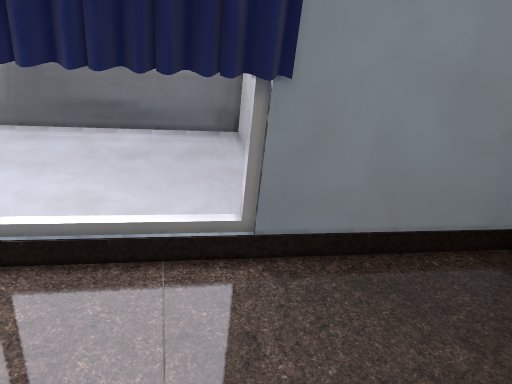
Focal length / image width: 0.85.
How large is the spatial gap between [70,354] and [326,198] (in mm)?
958

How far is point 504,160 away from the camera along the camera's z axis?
5.479 feet

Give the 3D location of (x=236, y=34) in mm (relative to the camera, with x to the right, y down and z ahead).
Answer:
(-52, -422, 1172)

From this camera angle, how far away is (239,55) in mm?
1229

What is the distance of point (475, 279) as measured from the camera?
1.68 m

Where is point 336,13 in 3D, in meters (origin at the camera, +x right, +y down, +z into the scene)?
(0.238, -0.527, 1.291)

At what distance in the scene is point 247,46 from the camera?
125.9 centimetres

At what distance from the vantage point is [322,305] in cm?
145.7

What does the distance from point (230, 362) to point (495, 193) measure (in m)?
1.24

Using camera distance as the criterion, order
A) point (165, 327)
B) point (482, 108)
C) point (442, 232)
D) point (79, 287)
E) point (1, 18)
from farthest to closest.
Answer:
1. point (442, 232)
2. point (482, 108)
3. point (79, 287)
4. point (165, 327)
5. point (1, 18)

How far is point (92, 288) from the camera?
55.80 inches

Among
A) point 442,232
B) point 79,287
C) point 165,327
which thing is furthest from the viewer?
point 442,232

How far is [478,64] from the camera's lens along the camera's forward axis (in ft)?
4.78

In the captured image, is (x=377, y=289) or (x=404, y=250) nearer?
(x=377, y=289)

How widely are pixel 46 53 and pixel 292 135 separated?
2.485 feet

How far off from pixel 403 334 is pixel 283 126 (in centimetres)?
76.2

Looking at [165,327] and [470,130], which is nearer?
[165,327]

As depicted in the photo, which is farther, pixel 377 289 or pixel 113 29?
pixel 377 289

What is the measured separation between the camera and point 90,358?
1176mm

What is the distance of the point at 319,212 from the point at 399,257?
1.351 feet

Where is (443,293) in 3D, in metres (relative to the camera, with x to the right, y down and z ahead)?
(0.677, 0.366, 1.579)

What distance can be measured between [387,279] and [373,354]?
1.279 feet

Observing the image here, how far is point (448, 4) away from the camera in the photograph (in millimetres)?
1343
